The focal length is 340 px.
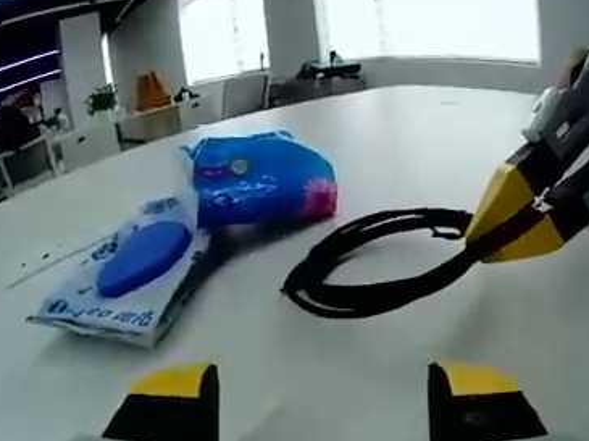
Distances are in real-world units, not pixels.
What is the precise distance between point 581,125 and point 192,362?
0.26 meters

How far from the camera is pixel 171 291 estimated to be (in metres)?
0.22

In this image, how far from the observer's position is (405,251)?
25.8 cm

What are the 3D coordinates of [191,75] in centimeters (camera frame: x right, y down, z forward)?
(-142.7, -192.1, 417.7)

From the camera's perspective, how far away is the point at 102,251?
1.014ft

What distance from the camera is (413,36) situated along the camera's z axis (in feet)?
6.52

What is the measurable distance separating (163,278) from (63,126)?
5.73m

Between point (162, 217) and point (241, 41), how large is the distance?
349.9 centimetres

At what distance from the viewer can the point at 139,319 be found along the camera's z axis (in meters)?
0.20

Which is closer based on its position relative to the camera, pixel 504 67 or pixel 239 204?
pixel 239 204

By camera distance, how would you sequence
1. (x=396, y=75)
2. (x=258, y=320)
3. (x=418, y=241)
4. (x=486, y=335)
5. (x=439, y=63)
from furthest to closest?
(x=396, y=75) → (x=439, y=63) → (x=418, y=241) → (x=258, y=320) → (x=486, y=335)

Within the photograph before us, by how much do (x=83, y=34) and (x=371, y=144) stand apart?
583.9cm

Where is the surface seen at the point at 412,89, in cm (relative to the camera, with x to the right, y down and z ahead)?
(54.7, -61.9, 146.9)

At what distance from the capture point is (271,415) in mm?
145

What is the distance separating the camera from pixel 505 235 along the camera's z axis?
16.1 centimetres

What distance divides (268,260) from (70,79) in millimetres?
5790

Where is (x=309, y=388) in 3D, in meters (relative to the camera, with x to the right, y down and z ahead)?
(0.006, 0.084, 0.157)

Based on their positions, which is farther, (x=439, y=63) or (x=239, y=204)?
(x=439, y=63)

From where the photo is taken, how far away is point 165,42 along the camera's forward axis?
4.19 metres

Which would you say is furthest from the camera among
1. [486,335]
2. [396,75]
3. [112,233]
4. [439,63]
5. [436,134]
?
[396,75]

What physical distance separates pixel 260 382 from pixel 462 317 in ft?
0.40

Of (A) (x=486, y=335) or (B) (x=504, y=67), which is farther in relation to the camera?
(B) (x=504, y=67)

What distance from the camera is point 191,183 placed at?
0.948 ft
